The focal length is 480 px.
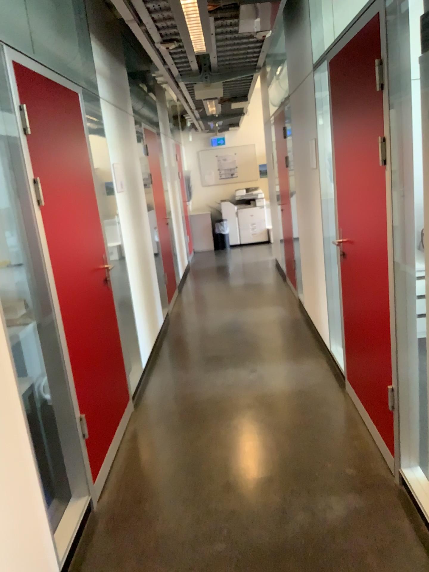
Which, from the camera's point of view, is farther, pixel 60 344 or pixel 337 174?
pixel 337 174

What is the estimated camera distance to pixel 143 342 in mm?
4109

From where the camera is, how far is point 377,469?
241 cm

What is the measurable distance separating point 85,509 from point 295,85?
11.4 ft

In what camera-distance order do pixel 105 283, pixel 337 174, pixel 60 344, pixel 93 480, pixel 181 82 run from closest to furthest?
pixel 60 344 → pixel 93 480 → pixel 337 174 → pixel 105 283 → pixel 181 82

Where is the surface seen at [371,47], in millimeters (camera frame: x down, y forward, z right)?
(-981, 2020, 664)

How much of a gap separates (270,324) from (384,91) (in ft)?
10.3

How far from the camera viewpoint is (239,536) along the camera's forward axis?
2096mm

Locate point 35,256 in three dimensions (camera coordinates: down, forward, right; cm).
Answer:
(-10, 210, -78)

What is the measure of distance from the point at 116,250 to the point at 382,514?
2464 millimetres

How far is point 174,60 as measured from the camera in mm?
3289

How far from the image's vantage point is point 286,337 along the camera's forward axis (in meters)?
4.43

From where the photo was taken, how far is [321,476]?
2430 millimetres

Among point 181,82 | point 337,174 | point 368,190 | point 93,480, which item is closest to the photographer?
point 368,190

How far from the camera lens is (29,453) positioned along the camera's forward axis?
1719 mm

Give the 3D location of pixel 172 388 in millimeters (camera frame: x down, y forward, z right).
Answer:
(828, 3639, -315)

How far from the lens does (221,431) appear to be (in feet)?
9.73

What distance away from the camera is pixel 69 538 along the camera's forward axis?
82.4 inches

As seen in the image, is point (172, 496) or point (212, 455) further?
point (212, 455)

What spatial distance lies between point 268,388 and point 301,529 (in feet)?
4.57

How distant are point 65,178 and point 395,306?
1746 mm

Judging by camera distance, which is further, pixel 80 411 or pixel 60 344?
pixel 80 411

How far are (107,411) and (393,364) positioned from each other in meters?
1.66
